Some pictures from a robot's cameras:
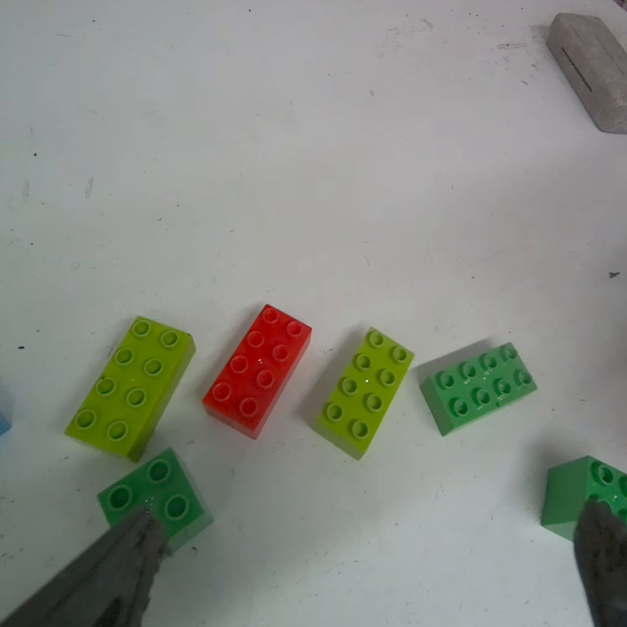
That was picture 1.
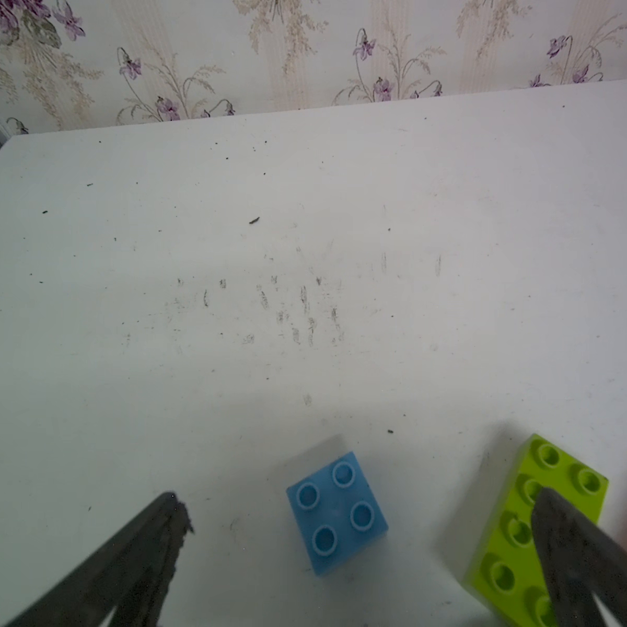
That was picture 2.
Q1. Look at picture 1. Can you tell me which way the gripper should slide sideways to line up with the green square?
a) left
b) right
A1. b)

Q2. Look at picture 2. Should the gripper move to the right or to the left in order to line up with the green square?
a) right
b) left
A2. a)

